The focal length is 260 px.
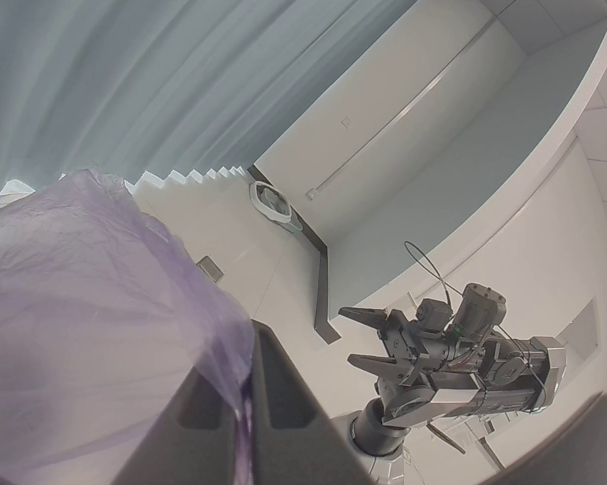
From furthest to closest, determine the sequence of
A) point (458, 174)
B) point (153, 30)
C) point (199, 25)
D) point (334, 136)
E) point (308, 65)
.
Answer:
point (334, 136) → point (458, 174) → point (308, 65) → point (199, 25) → point (153, 30)

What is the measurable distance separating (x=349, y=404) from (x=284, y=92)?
164.0 centimetres

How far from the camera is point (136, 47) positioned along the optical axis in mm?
363

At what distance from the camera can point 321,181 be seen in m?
2.218

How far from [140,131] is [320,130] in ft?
5.405

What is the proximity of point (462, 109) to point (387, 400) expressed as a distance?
247.5 centimetres

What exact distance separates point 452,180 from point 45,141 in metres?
2.010

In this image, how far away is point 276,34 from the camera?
746 millimetres

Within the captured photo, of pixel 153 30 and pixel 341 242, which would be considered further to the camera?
pixel 341 242

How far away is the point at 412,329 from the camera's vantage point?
0.336m

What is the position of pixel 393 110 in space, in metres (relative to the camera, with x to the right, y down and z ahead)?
(0.807, -1.064, 2.012)

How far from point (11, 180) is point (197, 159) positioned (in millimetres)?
903

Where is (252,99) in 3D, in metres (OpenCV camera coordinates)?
(-0.219, -0.670, 1.079)

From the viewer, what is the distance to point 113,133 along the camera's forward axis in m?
0.568

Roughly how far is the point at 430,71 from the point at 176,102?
7.149 ft

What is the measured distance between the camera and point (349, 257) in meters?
1.912

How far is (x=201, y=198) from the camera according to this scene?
131.7 centimetres

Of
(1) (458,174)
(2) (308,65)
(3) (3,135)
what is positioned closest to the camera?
(3) (3,135)

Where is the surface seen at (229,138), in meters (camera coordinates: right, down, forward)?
(-0.388, -0.562, 1.281)

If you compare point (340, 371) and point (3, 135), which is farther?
point (340, 371)

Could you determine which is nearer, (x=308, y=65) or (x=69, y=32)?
(x=69, y=32)

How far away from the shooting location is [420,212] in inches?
64.87

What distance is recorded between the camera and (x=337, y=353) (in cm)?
147.0
